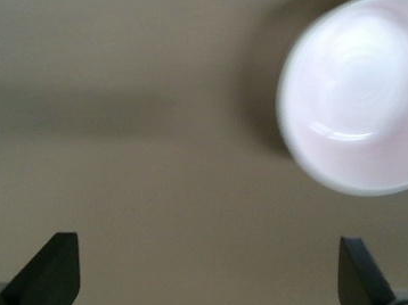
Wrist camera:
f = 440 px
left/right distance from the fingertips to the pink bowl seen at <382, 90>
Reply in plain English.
I need to move sideways to line up with the pink bowl seen at <382, 90>, and the move is 4.1 inches to the right.
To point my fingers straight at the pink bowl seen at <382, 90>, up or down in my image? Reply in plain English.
To face the pink bowl seen at <382, 90> head-on, the arm should shift in its camera frame up.
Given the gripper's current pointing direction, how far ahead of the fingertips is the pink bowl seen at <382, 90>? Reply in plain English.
For the fingertips to be even with the pink bowl seen at <382, 90>, the arm must advance 4.9 inches.
